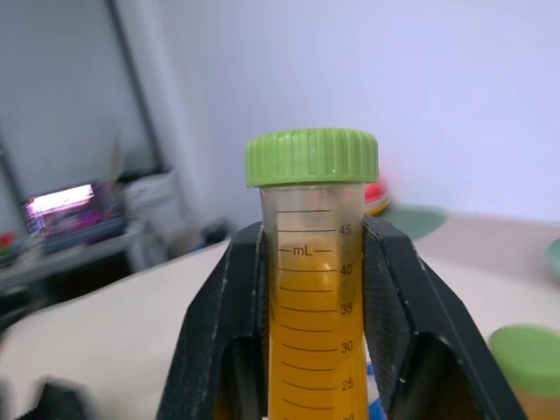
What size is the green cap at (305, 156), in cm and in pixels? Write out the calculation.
Real span ≈ 3.1 cm
Opposite edges: (246, 158), (376, 154)
Apparent span = sqrt((376 - 246)^2 + (158 - 154)^2) = 130 px
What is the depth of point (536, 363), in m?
0.146
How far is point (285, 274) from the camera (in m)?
0.084
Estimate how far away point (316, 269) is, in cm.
8.1
